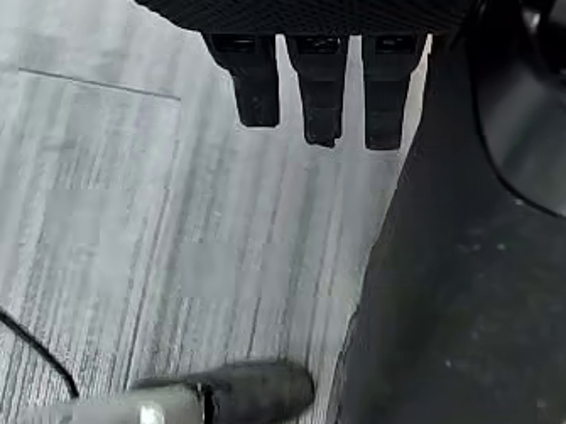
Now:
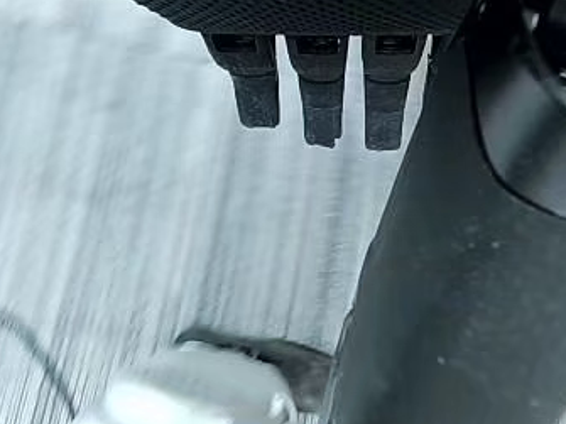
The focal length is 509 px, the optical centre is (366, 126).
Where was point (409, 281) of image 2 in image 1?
on the gripper
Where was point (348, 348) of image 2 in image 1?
on the gripper
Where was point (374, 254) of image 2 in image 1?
on the gripper
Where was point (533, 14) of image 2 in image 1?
on the gripper
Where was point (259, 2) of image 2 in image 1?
on the gripper
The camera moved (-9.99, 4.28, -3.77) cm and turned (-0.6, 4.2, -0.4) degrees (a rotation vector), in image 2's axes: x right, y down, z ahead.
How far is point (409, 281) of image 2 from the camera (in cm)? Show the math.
In image 1: it moves with the camera, so can't triangulate
Depth: about 6.8 cm
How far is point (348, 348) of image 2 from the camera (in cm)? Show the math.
In image 1: it moves with the camera, so can't triangulate
Depth: about 8.4 cm
